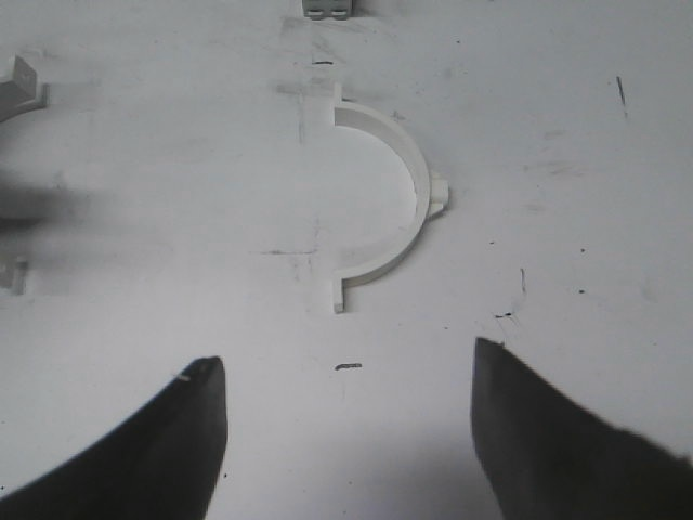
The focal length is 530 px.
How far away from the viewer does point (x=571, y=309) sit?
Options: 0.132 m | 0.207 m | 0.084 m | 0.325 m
0.325 m
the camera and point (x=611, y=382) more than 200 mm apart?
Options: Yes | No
Yes
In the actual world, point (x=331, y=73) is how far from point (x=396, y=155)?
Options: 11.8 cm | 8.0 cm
8.0 cm
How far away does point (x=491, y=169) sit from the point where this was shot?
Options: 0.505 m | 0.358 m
0.358 m
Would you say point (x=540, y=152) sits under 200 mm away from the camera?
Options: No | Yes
No
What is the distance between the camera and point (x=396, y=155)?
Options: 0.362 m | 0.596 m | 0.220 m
0.362 m
